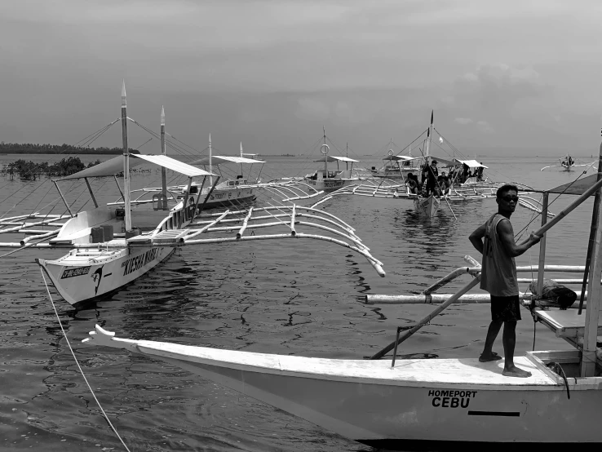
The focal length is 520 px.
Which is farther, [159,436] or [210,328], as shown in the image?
[210,328]

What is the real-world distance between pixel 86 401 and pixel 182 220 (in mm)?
8625

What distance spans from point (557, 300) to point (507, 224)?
4.25ft

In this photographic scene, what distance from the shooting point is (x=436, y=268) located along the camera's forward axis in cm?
1562

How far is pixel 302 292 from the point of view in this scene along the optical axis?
12727mm

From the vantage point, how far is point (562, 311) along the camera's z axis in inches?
237

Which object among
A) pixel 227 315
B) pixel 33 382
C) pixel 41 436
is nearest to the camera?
pixel 41 436

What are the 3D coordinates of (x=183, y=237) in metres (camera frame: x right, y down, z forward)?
(-2.52, 0.24, 11.21)

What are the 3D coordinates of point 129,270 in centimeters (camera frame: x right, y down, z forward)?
(-404, 105, 1234)

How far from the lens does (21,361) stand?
816cm

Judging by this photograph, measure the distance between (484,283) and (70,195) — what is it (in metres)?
42.5

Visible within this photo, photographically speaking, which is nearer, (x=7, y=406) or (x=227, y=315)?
(x=7, y=406)

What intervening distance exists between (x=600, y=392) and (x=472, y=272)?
92.4 inches

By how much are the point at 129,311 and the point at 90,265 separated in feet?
4.17

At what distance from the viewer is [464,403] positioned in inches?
203

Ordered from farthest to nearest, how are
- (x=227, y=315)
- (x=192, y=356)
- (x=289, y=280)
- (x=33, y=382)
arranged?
(x=289, y=280) > (x=227, y=315) > (x=33, y=382) > (x=192, y=356)

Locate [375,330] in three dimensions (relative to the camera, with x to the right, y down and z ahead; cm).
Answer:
(142, 198, 996)

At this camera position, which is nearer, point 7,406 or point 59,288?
point 7,406

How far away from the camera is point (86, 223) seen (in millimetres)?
13539

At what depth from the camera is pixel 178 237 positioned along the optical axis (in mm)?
11031

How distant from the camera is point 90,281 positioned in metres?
10.6

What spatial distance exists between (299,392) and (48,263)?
6.11 meters

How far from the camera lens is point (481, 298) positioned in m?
6.97
